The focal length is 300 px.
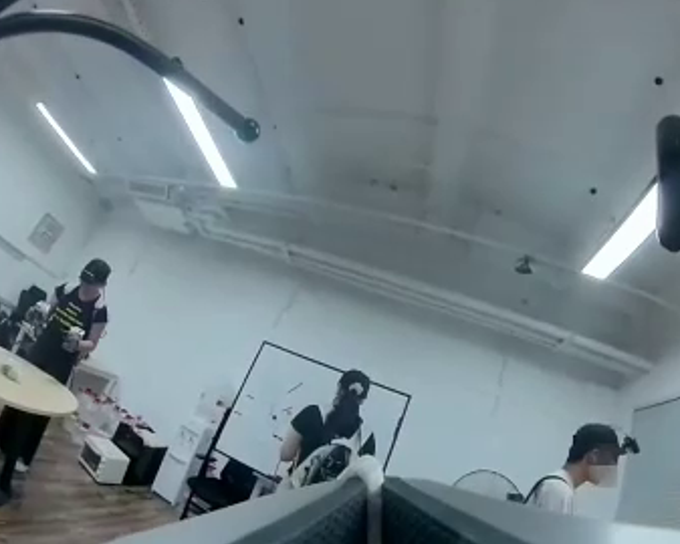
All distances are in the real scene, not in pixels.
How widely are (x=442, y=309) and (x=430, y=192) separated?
124.6 cm

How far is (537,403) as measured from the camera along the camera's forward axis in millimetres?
2482

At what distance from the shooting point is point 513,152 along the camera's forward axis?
240.2cm

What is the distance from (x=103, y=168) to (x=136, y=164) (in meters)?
0.72

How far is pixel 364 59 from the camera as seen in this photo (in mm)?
2328

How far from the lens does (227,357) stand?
3.16m

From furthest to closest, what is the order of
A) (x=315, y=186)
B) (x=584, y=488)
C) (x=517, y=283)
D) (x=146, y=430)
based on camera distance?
(x=315, y=186), (x=517, y=283), (x=146, y=430), (x=584, y=488)

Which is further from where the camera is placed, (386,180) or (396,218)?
(386,180)

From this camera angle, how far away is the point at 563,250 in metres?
2.83

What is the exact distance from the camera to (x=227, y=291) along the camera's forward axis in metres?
3.68

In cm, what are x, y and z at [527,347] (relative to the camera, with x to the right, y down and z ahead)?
(202.5, 76.2, 286.1)

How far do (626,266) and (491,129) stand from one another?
1.88m

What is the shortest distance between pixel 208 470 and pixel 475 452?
8.258 ft

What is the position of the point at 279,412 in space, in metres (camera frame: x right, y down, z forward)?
(-0.452, 0.988, 2.022)

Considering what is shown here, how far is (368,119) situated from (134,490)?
158.29 inches

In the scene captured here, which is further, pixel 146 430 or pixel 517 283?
pixel 517 283

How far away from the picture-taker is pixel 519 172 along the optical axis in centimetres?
250.8

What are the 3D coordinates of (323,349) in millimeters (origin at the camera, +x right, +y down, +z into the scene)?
(-176, 801, 3101)

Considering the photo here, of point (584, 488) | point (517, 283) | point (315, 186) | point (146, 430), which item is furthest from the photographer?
point (315, 186)

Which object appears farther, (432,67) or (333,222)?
(333,222)

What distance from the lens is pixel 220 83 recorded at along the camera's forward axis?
2.90 metres

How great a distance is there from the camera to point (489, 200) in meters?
2.89

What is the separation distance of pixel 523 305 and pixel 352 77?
274.6 centimetres
